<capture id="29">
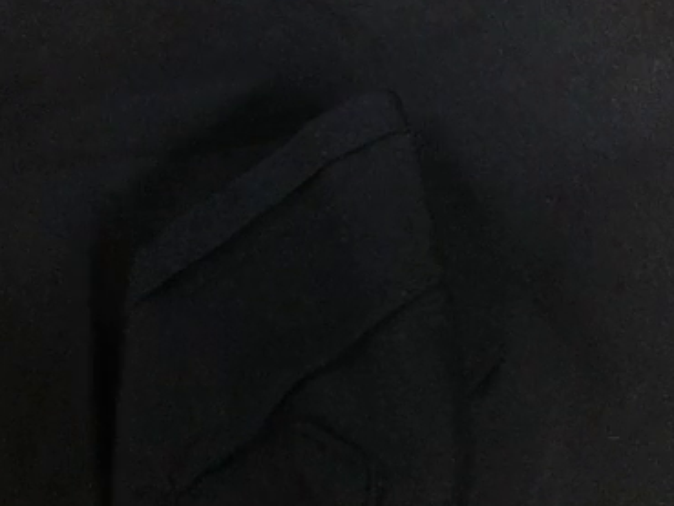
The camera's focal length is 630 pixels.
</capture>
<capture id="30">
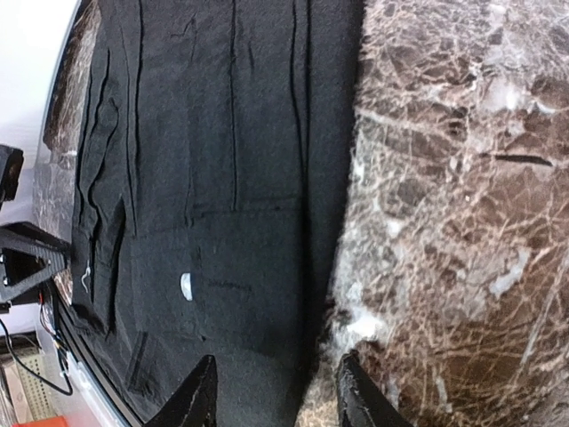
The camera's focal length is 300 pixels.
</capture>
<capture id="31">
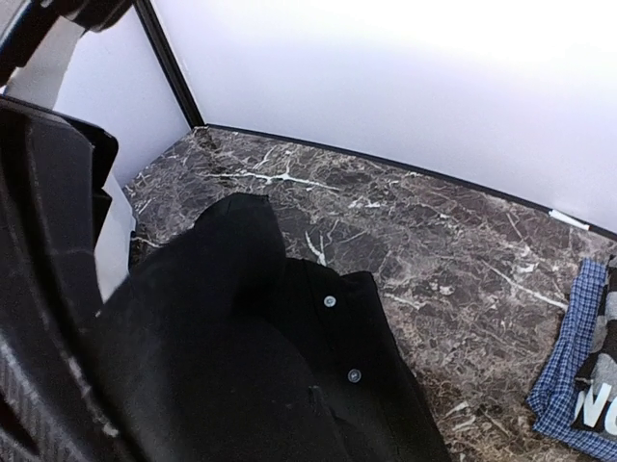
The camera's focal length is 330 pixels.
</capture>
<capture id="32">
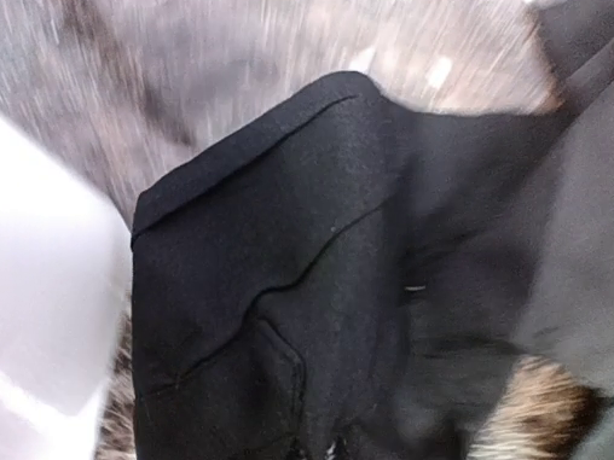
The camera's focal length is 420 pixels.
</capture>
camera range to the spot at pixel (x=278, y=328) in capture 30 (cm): 10
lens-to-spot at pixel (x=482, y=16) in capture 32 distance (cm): 18
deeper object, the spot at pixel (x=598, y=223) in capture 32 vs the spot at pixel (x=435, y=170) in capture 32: spot at pixel (x=435, y=170) in capture 32
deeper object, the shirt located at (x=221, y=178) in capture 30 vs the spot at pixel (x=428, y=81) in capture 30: shirt located at (x=221, y=178) in capture 30
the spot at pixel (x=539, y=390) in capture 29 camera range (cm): 17
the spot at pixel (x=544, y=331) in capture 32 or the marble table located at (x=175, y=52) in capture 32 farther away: marble table located at (x=175, y=52) in capture 32
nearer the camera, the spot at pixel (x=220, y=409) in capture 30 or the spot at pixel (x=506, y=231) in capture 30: spot at pixel (x=506, y=231) in capture 30
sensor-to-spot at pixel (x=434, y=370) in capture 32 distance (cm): 15
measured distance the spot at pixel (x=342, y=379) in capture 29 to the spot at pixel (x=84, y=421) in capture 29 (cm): 7
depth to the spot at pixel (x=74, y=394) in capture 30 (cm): 34
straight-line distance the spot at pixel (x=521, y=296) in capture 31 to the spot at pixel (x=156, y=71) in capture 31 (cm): 82
